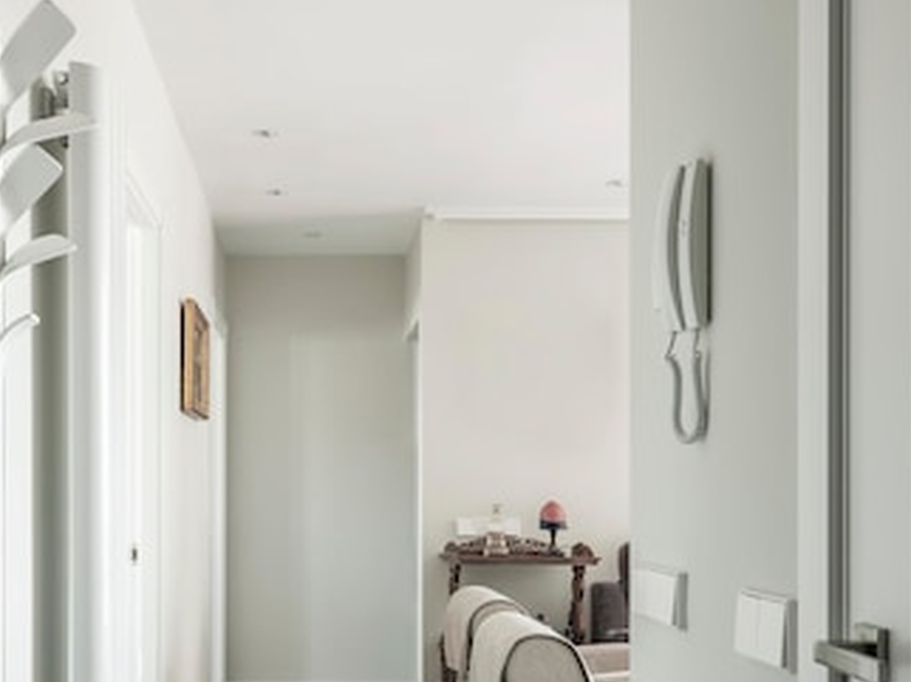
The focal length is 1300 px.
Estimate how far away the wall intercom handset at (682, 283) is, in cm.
173.9
